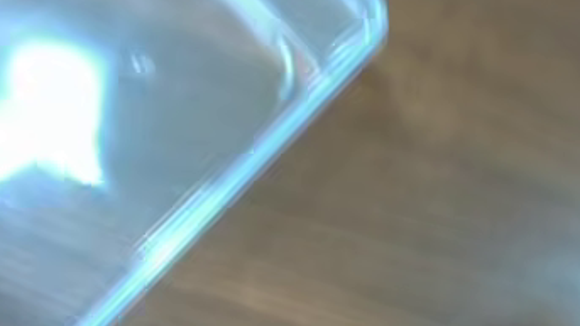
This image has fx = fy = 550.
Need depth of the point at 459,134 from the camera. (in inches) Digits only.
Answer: 15.1
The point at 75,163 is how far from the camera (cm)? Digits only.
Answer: 34.0
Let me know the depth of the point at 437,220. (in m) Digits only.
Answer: 0.372
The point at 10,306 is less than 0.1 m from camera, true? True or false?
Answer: False
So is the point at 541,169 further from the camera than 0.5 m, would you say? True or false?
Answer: False
